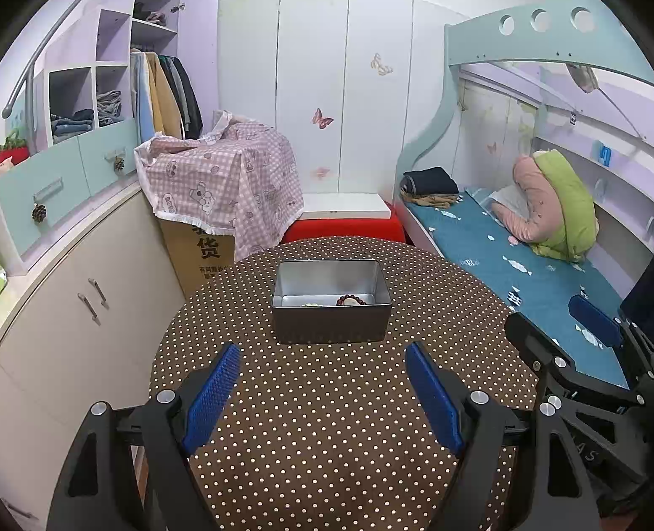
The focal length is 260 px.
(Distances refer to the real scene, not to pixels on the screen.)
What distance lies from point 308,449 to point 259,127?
1428 mm

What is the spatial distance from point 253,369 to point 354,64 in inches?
65.56

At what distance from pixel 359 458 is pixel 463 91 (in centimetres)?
196.4

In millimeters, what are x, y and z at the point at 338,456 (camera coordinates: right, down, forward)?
(12, 195, 215)

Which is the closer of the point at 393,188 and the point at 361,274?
the point at 361,274

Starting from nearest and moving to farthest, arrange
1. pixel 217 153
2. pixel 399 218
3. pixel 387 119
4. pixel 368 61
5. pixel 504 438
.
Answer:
pixel 504 438
pixel 217 153
pixel 368 61
pixel 387 119
pixel 399 218

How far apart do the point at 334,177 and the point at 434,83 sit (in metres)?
0.962

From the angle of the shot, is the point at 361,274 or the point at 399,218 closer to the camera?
the point at 361,274

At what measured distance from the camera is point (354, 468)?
0.202 metres

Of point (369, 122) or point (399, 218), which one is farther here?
point (399, 218)

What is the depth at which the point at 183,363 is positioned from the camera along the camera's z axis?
11.74 inches

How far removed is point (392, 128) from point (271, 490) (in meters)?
1.775

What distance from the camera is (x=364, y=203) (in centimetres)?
157.6

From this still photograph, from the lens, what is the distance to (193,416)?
6.5 cm

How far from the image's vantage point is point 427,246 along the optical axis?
4.118 ft

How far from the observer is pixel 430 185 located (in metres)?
1.441

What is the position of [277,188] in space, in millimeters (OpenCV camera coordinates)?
(-236, -368, 1192)

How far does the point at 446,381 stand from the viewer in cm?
8.2

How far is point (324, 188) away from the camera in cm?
170.4

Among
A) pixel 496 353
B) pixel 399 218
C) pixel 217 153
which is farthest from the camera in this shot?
pixel 399 218

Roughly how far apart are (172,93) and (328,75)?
894 mm

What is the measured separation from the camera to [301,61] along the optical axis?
1203 mm

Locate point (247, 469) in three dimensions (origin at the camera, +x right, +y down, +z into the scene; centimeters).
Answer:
(-8.1, 20.7, 19.6)
